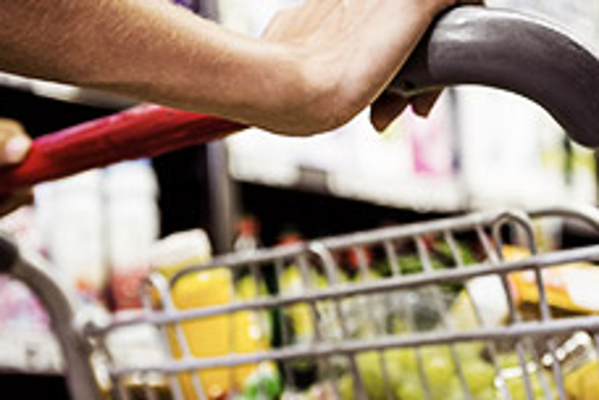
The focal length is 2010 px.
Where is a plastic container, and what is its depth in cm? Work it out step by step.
Position in the image: (211, 325)
Opposite edges: (182, 232), (227, 390)
Span in pixels = sqrt((227 - 182)**2 + (390 - 232)**2) = 164 px
Actual span ~ 16.4 cm
Distance from the camera = focal length * actual span / span in pixels = 2010 * 16.4 / 164 = 201.0 cm
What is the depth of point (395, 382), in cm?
163.9
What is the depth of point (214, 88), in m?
1.288
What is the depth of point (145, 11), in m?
1.272
